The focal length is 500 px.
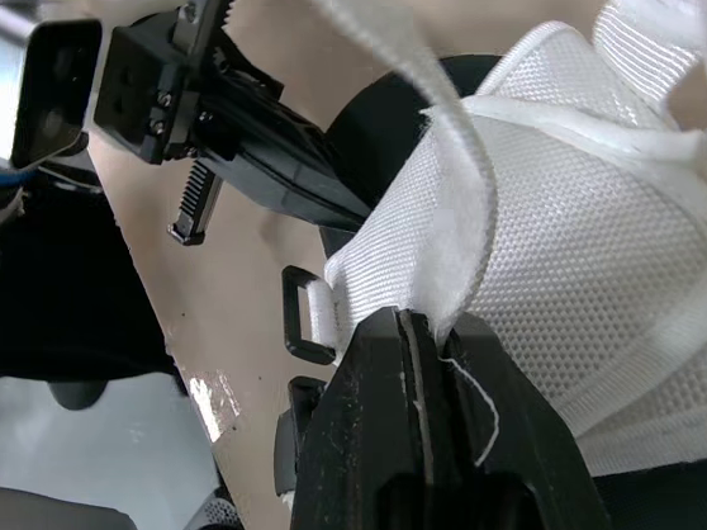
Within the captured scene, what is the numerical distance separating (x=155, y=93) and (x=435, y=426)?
0.468ft

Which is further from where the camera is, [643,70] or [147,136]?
[147,136]

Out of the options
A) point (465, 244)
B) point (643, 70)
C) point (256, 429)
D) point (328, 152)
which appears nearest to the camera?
point (465, 244)

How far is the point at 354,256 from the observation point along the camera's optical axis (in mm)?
157

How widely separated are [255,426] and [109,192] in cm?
22.7

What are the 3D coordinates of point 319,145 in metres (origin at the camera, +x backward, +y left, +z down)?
(-0.163, 0.011, -0.039)

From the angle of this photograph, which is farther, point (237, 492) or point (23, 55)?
point (237, 492)

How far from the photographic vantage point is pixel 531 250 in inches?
4.18

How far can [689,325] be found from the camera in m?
0.086

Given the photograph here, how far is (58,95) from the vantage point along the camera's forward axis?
0.475 feet

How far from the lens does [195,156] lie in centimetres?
17.9

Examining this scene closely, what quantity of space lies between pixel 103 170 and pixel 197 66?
264 millimetres

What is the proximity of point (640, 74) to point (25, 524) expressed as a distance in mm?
327

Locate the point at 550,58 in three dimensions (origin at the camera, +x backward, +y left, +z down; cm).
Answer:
(-12.5, -5.0, -5.3)

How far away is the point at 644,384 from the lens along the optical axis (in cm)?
8.8

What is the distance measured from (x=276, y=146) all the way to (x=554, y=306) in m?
0.102

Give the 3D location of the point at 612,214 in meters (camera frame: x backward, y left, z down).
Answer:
(-0.098, -0.052, -0.010)

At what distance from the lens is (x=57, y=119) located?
0.150m

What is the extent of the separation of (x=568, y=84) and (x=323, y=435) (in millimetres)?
103

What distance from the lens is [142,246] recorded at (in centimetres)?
35.0

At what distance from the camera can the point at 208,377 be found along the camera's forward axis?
28.6cm

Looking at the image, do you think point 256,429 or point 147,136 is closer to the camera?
point 147,136

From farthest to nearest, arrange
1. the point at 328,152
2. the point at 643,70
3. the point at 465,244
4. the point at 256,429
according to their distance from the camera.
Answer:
the point at 256,429, the point at 328,152, the point at 643,70, the point at 465,244
